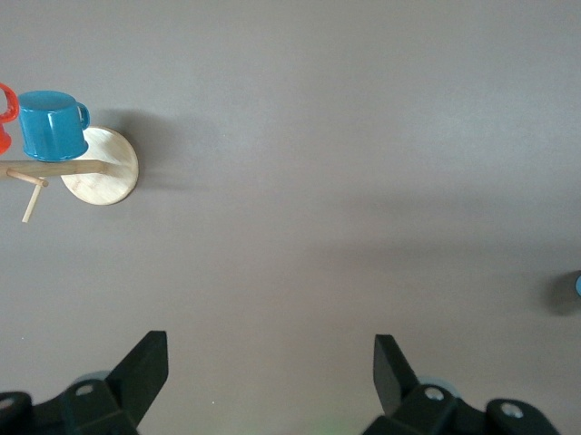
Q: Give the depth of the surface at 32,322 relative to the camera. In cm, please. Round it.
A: 65 cm
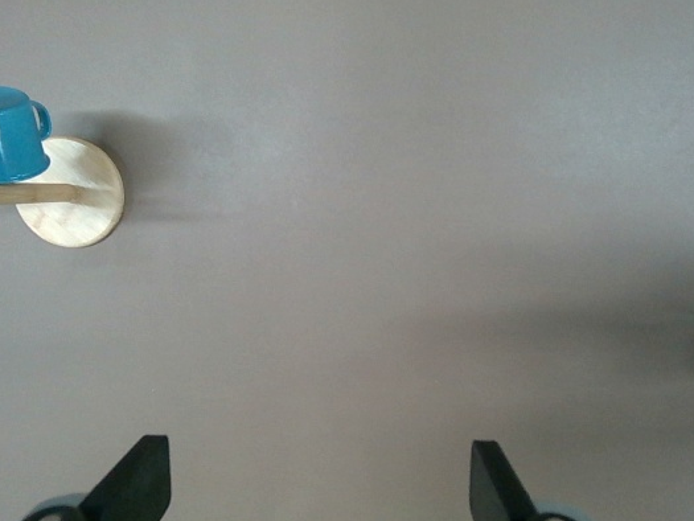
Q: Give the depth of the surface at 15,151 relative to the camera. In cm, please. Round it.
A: 48 cm
